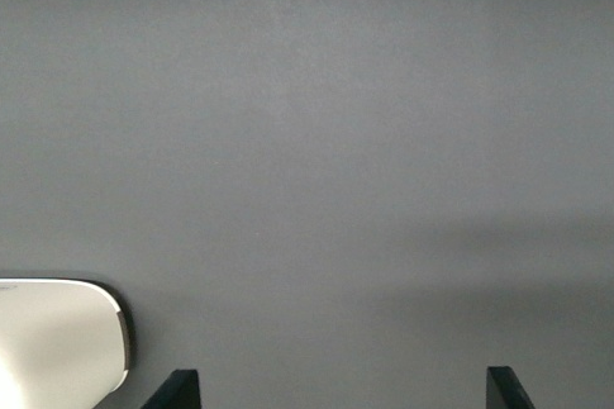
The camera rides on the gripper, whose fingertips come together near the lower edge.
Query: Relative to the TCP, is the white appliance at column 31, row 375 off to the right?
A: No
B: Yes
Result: A
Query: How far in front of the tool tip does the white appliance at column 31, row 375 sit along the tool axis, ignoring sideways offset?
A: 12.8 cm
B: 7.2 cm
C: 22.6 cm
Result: C
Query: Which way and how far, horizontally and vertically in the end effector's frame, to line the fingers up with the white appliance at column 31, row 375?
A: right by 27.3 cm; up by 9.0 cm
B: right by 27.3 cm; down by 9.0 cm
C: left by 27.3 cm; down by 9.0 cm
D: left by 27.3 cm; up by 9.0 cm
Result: C
